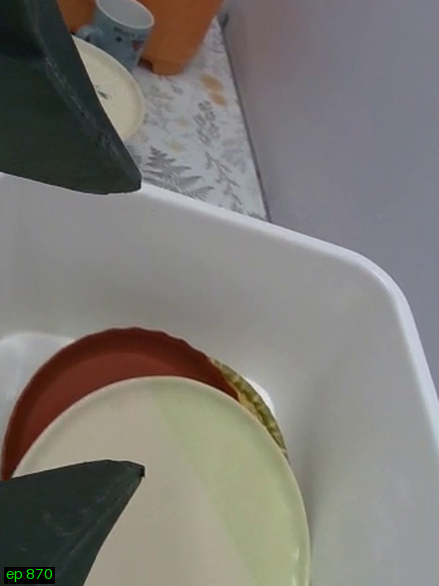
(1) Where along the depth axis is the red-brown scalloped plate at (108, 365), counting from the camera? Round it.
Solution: 33 centimeters
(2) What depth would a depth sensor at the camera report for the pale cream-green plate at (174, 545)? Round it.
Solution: 30 centimeters
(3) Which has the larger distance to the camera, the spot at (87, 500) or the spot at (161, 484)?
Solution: the spot at (161, 484)
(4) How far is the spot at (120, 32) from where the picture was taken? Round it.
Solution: 61 centimeters
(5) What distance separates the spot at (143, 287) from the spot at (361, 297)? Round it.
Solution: 15 centimeters
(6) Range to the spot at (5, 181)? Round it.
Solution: 28 centimeters
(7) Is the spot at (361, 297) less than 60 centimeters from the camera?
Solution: yes
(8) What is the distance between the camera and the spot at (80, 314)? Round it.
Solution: 37 centimeters
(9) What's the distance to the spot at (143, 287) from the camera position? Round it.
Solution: 36 centimeters
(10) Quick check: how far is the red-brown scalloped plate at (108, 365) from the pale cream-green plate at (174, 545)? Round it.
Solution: 12 centimeters
